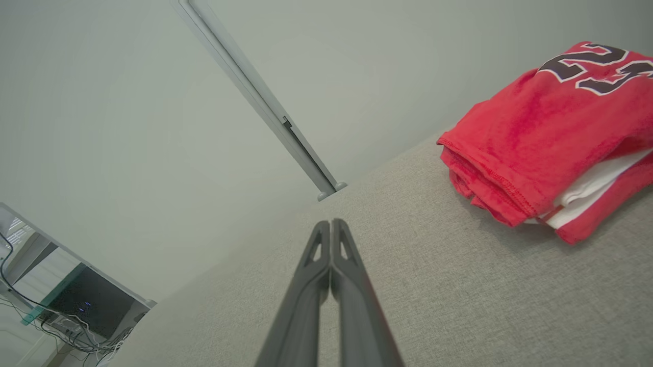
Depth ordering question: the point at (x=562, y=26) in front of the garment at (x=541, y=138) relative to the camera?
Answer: No.
